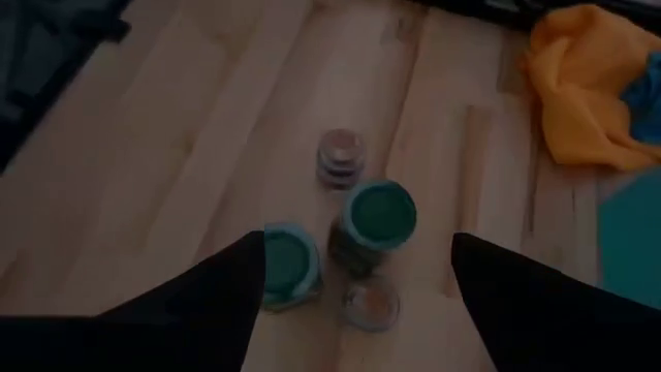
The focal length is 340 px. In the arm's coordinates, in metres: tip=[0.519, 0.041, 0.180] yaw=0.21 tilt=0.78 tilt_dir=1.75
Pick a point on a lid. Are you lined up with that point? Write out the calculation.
Lid: pixel (379, 207)
Going straight down, the gripper lands at: (337, 300)
Error right in the picture ≈ 0.019 m
Error up in the picture ≈ 0.043 m
Picture right, in the arm's axes = (cos(yaw), sin(yaw)) = (cos(0.21), sin(0.21)) = (0.978, 0.208)
Picture up, in the arm's axes = (-sin(yaw), cos(yaw)) = (-0.208, 0.978)
Move = error right · picture right + error up · picture up = 0.019 · (0.978, 0.208) + 0.043 · (-0.208, 0.978) = (0.010, 0.046) m
Goal = tip + move = (0.519, 0.041) + (0.010, 0.046) = (0.529, 0.087) m
Distance to move = √(0.010² + 0.046²) = 0.047 m
Lined up (within 0.02 m)? 0.047 ≥ 0.02, so no
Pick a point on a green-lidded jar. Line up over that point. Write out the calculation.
Green-lidded jar: pixel (292, 285)
Going straight down, the gripper lands at: (337, 300)
Error right in the picture ≈ -0.029 m
Error up in the picture ≈ -0.003 m
Picture right, in the arm's axes = (cos(yaw), sin(yaw)) = (cos(0.21), sin(0.21)) = (0.978, 0.208)
Picture up, in the arm's axes = (-sin(yaw), cos(yaw)) = (-0.208, 0.978)
Move = error right · picture right + error up · picture up = -0.029 · (0.978, 0.208) + (-0.003) · (-0.208, 0.978) = (-0.028, -0.009) m
Goal = tip + move = (0.519, 0.041) + (-0.028, -0.009) = (0.491, 0.032) m
Distance to move = √((-0.028)² + (-0.009)²) = 0.029 m
Already lined up (within 0.02 m)? 0.029 ≥ 0.02, so no
